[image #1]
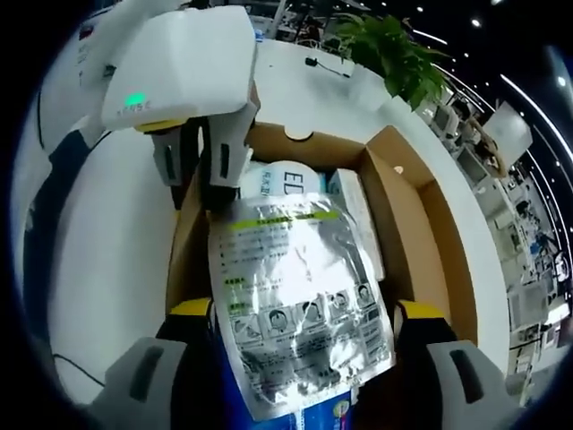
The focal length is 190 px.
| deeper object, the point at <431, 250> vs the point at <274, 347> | The point at <431, 250>. |
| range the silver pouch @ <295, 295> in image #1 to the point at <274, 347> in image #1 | 4 cm. |
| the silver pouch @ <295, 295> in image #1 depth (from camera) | 11 cm. |
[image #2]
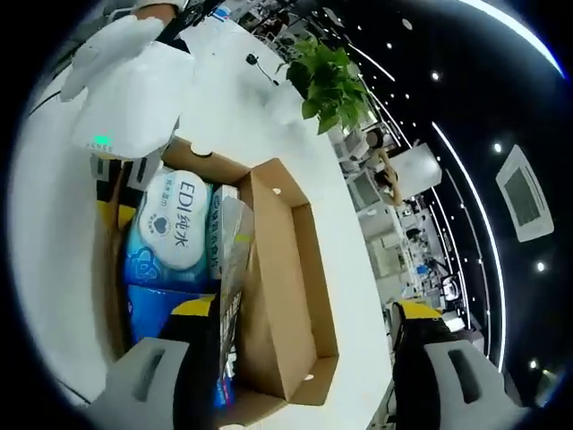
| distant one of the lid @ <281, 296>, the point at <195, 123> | The point at <195, 123>. |
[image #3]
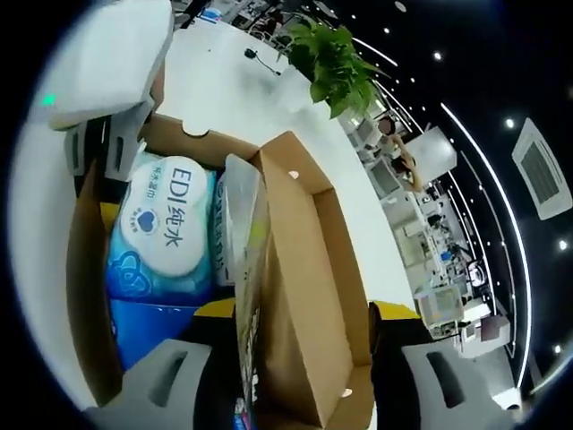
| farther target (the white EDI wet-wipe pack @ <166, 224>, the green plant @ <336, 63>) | The green plant. |
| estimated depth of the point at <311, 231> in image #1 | 14 cm. |
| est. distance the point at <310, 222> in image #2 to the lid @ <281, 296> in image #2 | 17 cm. |
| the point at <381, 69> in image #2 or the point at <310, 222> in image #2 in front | The point at <310, 222> in image #2. |
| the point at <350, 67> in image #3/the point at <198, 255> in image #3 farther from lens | The point at <350, 67> in image #3. |
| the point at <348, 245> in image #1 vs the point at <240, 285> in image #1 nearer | The point at <240, 285> in image #1. |
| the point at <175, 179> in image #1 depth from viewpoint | 12 cm. |
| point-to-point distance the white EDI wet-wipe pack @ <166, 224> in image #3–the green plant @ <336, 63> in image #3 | 53 cm. |
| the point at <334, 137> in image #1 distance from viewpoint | 17 cm. |
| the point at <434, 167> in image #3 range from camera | 370 cm. |
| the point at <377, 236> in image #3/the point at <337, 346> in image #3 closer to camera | The point at <337, 346> in image #3. |
